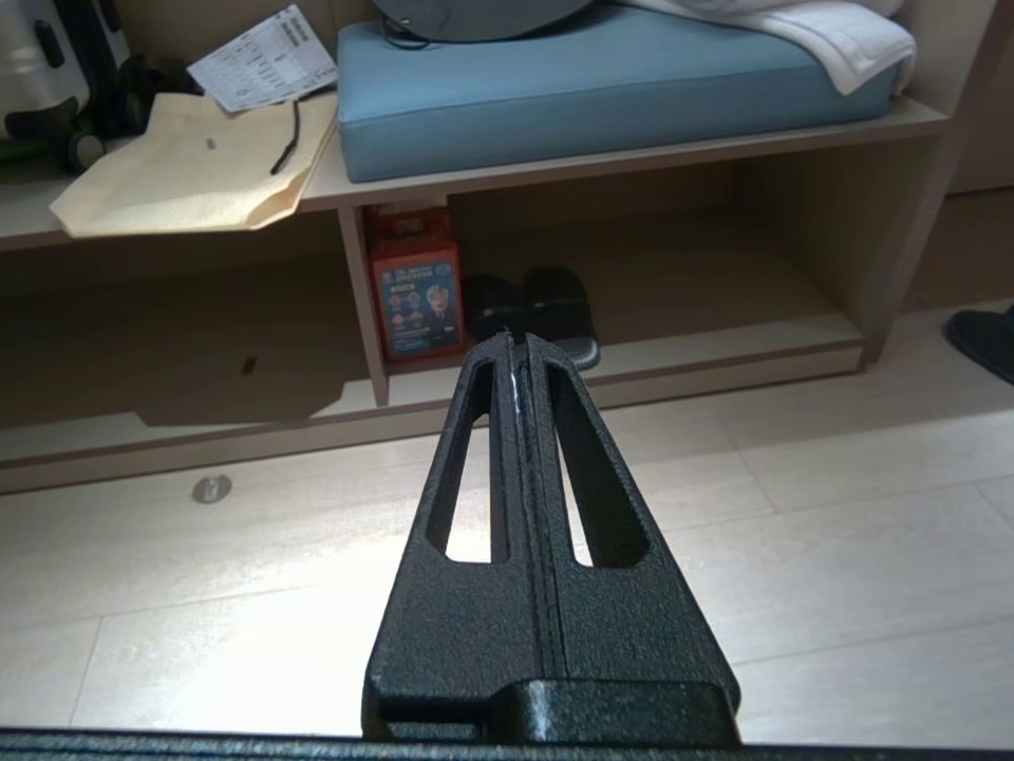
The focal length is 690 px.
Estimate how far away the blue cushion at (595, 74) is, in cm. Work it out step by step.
Physical size ≈ 58.0 cm
Edges: (340, 105), (803, 49)
Size in pixels = sqrt((803 - 340)^2 + (105 - 49)^2) = 466 px
Distance from the camera = focal length * physical size / size in pixels = 690 * 58.0 / 466 = 85.9 cm
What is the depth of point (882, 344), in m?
1.122
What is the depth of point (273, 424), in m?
1.065
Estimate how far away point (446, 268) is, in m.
1.055
